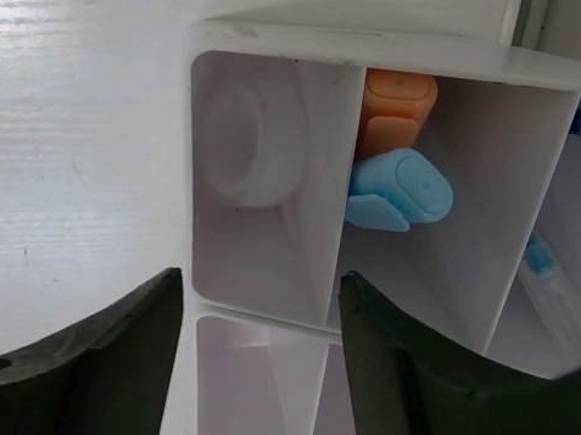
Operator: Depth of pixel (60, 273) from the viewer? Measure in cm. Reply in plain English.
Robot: The distance between the lens and pixel (60, 273) is 24.2 centimetres.
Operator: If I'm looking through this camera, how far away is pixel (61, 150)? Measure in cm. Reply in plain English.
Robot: Seen from the camera, pixel (61, 150) lies at a depth of 21.2 centimetres.
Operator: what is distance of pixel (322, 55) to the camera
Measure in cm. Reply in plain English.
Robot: Relative to the camera, pixel (322, 55) sits at a depth of 13.1 centimetres.
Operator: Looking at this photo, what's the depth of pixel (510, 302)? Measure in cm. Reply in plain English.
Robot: The z-distance from the camera to pixel (510, 302) is 18.7 centimetres.
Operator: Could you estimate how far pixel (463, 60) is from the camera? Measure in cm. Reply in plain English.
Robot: Relative to the camera, pixel (463, 60) sits at a depth of 14.4 centimetres.
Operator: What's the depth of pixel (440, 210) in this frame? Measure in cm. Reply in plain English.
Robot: The depth at pixel (440, 210) is 13.0 centimetres.
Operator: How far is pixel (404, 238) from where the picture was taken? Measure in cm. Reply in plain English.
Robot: Pixel (404, 238) sits 21.5 centimetres from the camera.
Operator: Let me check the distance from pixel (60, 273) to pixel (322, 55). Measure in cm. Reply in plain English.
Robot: The actual distance between pixel (60, 273) and pixel (322, 55) is close to 18.4 centimetres.
